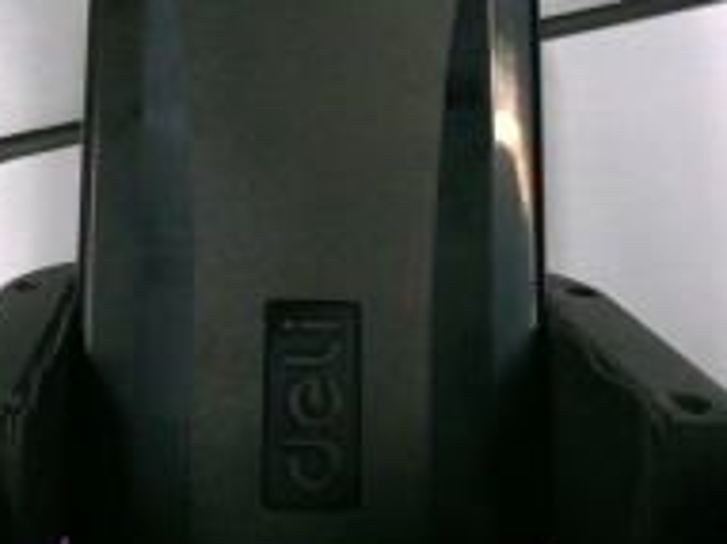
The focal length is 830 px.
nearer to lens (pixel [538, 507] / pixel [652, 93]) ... pixel [538, 507]
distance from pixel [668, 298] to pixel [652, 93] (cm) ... 3.0
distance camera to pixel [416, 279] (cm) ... 7.9
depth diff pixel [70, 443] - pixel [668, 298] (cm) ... -5.5
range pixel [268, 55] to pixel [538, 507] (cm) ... 4.9
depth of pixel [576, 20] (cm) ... 12.9
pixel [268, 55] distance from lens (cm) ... 7.9
